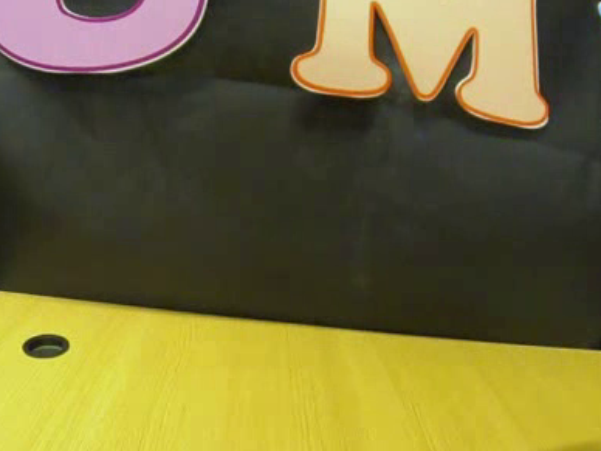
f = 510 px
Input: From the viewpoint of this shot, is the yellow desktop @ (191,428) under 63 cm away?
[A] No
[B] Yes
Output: [B] Yes
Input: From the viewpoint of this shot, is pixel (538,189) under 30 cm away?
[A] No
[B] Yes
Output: [A] No
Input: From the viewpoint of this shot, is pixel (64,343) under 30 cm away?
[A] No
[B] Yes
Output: [A] No
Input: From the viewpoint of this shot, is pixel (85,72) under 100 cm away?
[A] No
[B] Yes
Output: [B] Yes
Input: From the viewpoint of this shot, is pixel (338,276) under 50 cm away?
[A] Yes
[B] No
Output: [B] No
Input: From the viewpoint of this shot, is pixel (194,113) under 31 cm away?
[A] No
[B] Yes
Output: [A] No
